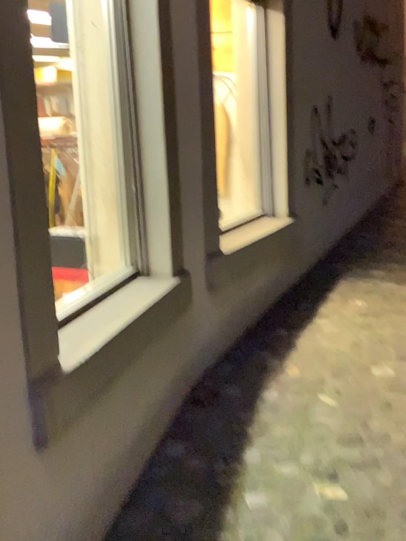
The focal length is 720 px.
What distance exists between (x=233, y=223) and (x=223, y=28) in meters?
0.93

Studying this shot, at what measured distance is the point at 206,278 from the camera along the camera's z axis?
299 cm

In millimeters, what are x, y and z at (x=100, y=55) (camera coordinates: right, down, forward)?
(-370, -775, 2601)

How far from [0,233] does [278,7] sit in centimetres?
283

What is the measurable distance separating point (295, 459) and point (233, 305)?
1.02 m

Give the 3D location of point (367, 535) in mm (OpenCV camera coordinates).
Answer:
(453, 728, 1995)

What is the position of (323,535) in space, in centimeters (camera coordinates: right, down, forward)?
(33, 73, 201)

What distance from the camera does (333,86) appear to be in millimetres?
4587

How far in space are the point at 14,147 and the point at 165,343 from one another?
3.99ft

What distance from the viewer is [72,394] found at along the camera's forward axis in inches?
72.1

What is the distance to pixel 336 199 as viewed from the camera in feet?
15.4

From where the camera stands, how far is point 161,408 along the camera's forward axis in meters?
2.59

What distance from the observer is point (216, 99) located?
3.10m

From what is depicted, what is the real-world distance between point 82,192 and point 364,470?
1387mm

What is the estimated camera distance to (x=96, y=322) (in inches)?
84.5

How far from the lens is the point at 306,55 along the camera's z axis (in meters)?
4.03

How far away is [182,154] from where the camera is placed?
2.76 meters

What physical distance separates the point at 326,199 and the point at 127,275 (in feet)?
6.99
